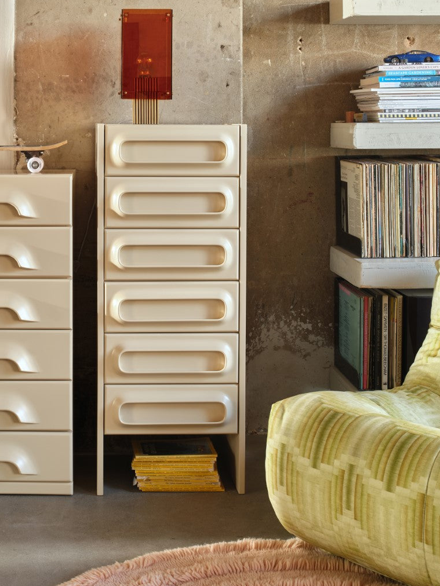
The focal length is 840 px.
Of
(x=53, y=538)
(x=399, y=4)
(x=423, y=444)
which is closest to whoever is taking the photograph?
(x=423, y=444)

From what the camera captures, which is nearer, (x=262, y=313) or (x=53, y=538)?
(x=53, y=538)

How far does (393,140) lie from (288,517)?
4.24ft

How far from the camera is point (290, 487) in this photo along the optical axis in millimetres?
1957

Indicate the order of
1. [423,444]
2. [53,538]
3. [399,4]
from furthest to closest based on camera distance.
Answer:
[399,4] → [53,538] → [423,444]

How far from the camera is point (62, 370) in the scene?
2.50 meters

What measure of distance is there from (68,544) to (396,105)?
166cm

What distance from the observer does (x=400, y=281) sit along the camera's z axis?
271 cm

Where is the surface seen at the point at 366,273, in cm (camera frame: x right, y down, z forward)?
(46, -6, 268)

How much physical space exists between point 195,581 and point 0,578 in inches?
18.7

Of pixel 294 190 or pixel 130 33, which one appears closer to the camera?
pixel 130 33

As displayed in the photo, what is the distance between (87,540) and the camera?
88.1 inches

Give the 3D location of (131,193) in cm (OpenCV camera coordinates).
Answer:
(-26, -30, 249)

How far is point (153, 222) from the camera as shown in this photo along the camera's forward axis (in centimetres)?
251

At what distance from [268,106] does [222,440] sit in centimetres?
119

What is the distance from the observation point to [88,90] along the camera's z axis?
9.39 ft

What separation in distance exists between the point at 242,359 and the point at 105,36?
120 centimetres

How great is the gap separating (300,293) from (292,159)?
1.60 feet

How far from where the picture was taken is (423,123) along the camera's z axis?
269cm

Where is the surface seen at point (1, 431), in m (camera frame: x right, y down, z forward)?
(-0.65, 0.41, 2.50)

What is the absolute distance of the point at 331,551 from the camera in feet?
6.41

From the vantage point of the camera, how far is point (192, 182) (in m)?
2.48

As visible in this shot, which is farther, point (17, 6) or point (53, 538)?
point (17, 6)
